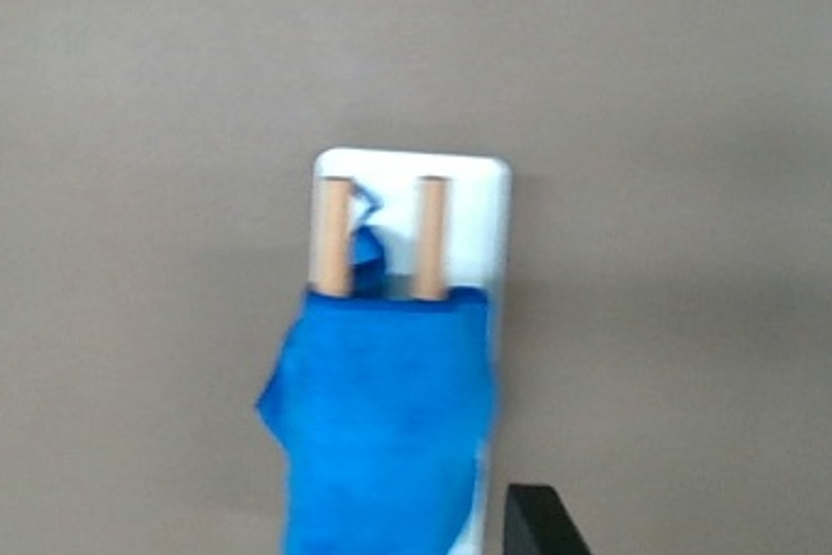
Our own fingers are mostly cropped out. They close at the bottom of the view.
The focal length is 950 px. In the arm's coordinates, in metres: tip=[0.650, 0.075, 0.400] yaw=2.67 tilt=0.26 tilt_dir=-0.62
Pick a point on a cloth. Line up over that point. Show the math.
Cloth: at (378, 404)
Spot straight below the gripper: (420, 283)
Gap right in the picture ≈ -0.017 m
Gap up in the picture ≈ -0.052 m
Picture right, in the arm's axes = (cos(yaw), sin(yaw)) = (cos(2.67), sin(2.67)) = (-0.891, 0.454)
Picture up, in the arm's axes = (-sin(yaw), cos(yaw)) = (-0.454, -0.891)
Move = gap right × picture right + gap up × picture up = -0.017 × (-0.891, 0.454) + (-0.052) × (-0.454, -0.891) = (0.039, 0.039) m
Target = tip + move = (0.650, 0.075) + (0.039, 0.039) = (0.689, 0.114) m
Length of the move = √(0.039² + 0.039²) = 0.055 m
Lined up already (within 0.02 m)? 0.055 ≥ 0.02, so no
